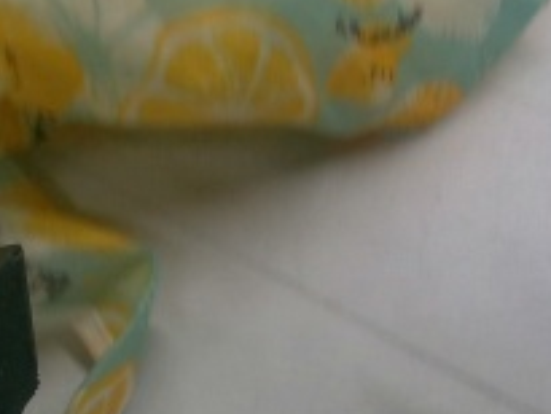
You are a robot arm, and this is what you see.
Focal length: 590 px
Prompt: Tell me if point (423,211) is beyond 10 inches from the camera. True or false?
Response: false

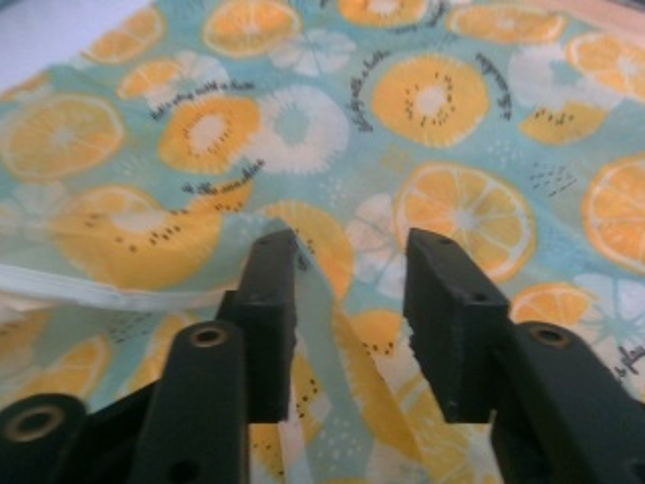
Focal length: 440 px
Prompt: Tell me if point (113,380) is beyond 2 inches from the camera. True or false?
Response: true

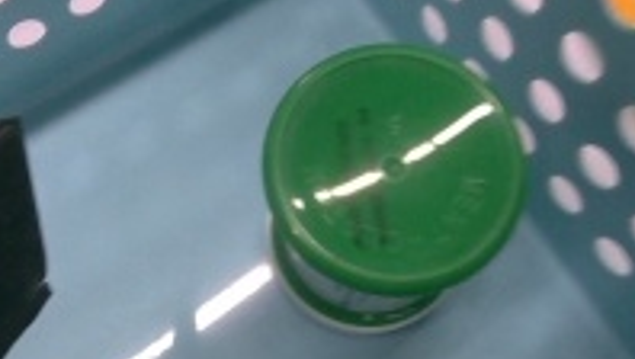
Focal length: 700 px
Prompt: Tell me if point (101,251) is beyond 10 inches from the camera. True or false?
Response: false

